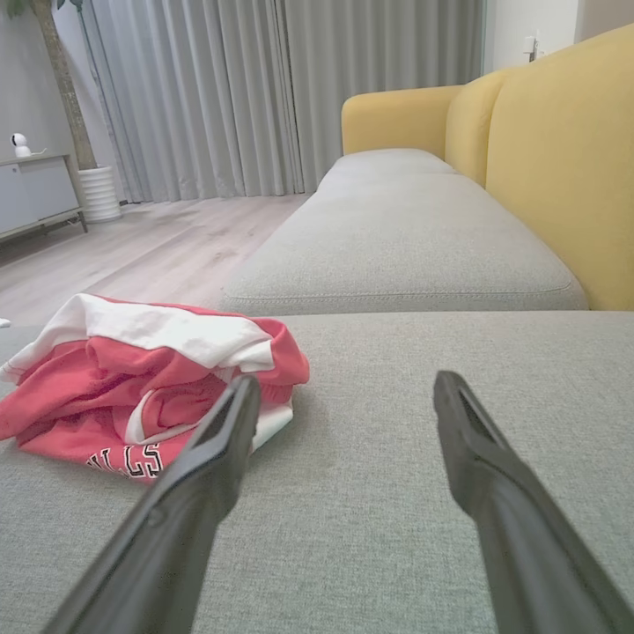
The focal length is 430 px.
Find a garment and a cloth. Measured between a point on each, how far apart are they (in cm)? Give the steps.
Garment: pixel (146, 388), depth ≈ 25.0 cm
Cloth: pixel (181, 382), depth ≈ 24.3 cm
Difference across the image ≈ 2.4 cm
Depth difference = 25.0 − 24.3 = 0.7 cm
Total distance = √(difference across the image² + depth difference²) = √(2.4² + 0.7²) = 2.5 cm
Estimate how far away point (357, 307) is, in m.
0.62
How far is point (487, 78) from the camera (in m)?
1.63
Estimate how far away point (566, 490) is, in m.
0.22
